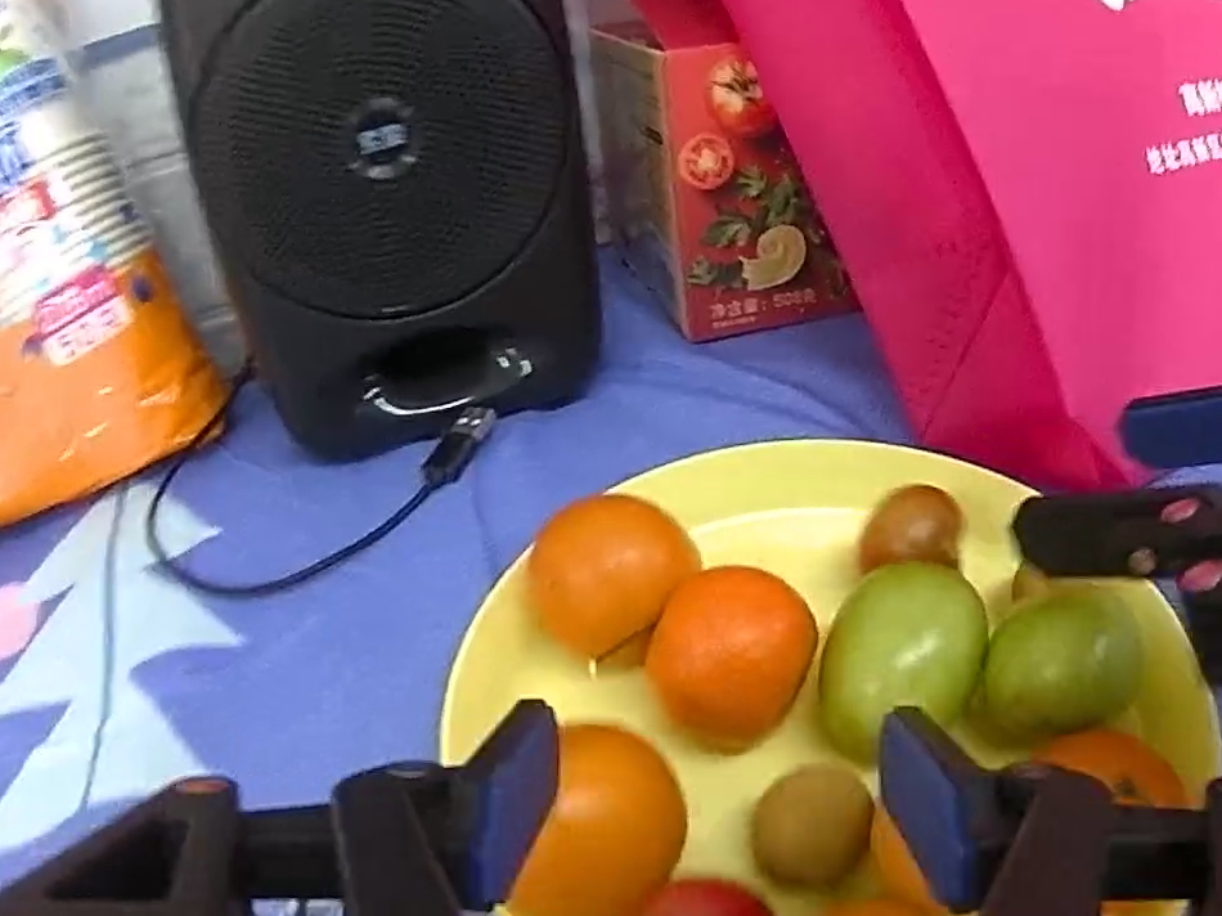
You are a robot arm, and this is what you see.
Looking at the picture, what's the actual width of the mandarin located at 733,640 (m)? It measures about 0.035 m.
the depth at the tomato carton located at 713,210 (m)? Somewhere near 0.336 m.
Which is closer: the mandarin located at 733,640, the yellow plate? The mandarin.
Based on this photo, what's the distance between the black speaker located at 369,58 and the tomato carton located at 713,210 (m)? 0.135 m
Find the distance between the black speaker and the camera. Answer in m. The black speaker sits about 0.252 m away.
